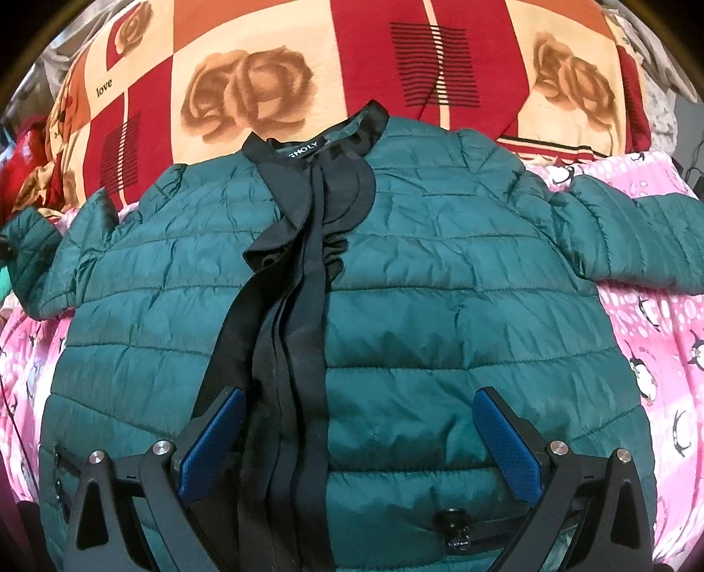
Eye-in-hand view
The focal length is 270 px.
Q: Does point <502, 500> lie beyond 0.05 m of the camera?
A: yes
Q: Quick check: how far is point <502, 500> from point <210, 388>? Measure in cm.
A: Around 13.8 cm.
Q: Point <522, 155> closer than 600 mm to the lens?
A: yes
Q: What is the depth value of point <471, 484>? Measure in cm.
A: Its depth is about 8.8 cm.
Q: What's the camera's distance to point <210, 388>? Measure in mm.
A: 108 mm.
